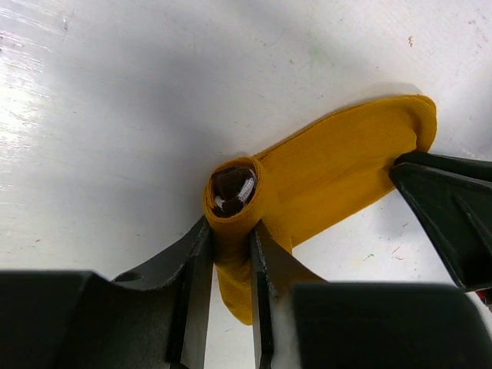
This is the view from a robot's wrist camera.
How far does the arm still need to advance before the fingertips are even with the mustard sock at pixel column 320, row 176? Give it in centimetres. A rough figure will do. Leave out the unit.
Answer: 4
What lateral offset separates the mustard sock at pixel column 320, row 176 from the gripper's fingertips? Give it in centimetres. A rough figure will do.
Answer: right: 5
